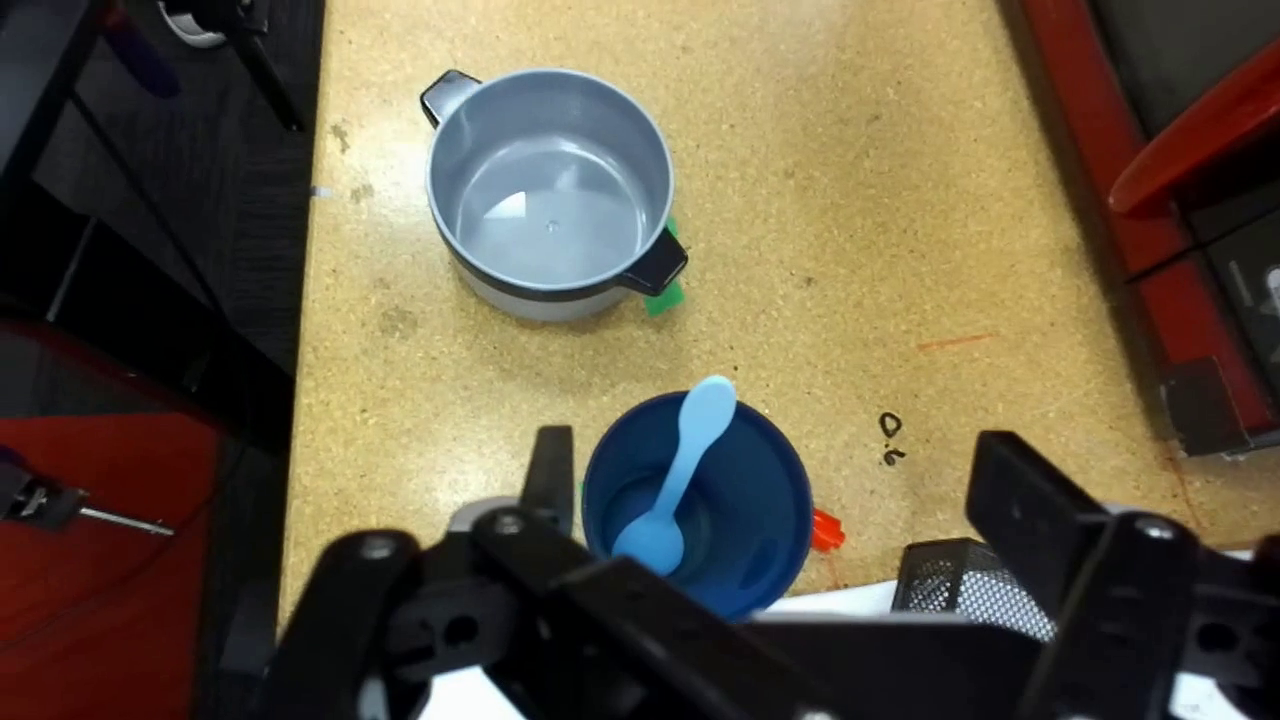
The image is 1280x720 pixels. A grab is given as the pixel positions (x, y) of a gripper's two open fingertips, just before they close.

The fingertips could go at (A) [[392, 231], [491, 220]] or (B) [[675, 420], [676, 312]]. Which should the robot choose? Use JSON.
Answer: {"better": "A", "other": "finger_hits_object"}

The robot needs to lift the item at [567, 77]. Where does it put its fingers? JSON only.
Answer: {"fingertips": [[624, 201], [691, 193]]}

